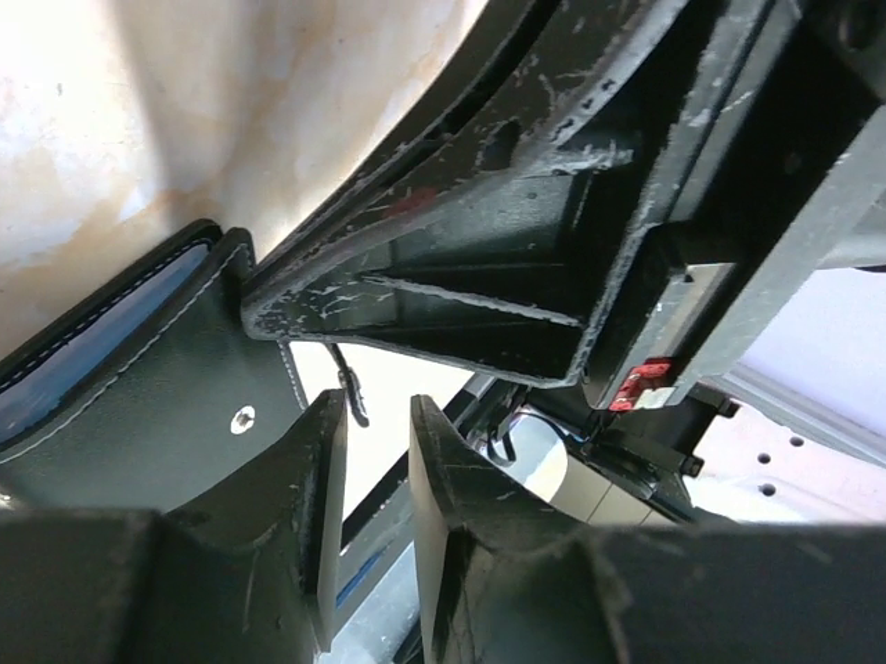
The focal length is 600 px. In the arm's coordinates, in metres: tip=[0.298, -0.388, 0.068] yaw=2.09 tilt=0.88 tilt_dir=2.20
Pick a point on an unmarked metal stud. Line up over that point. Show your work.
Unmarked metal stud: pixel (237, 422)
Where the gripper would land: (239, 320)
Gap right in the image ≈ -0.017 m
Gap up in the image ≈ -0.018 m
Image right, in the arm's axes = (cos(yaw), sin(yaw)) = (cos(2.09), sin(2.09)) = (-0.496, 0.868)
Image up, in the arm's axes = (-sin(yaw), cos(yaw)) = (-0.868, -0.496)
Move = gap right * image right + gap up * image up = -0.017 * (-0.496, 0.868) + (-0.018) * (-0.868, -0.496) = (0.024, -0.006) m
Goal = tip + move = (0.298, -0.388) + (0.024, -0.006) = (0.322, -0.394) m
Length of the move = sqrt(0.024^2 + (-0.006)^2) = 0.025 m
Lined up to begin with (within 0.02 m)? 0.025 >= 0.02, so no
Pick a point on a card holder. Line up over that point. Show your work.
Card holder: pixel (123, 401)
Where the gripper would land: (239, 320)
Gap right in the image ≈ -0.043 m
Gap up in the image ≈ 0.017 m, ignoring height (the point only appears below the landing spot because of the viewpoint)
Image right, in the arm's axes = (cos(yaw), sin(yaw)) = (cos(2.09), sin(2.09)) = (-0.496, 0.868)
Image up, in the arm's axes = (-sin(yaw), cos(yaw)) = (-0.868, -0.496)
Move = gap right * image right + gap up * image up = -0.043 * (-0.496, 0.868) + 0.017 * (-0.868, -0.496) = (0.007, -0.046) m
Goal = tip + move = (0.298, -0.388) + (0.007, -0.046) = (0.305, -0.434) m
Length of the move = sqrt(0.007^2 + (-0.046)^2) = 0.047 m
Lined up to begin with (within 0.02 m)? 0.047 >= 0.02, so no
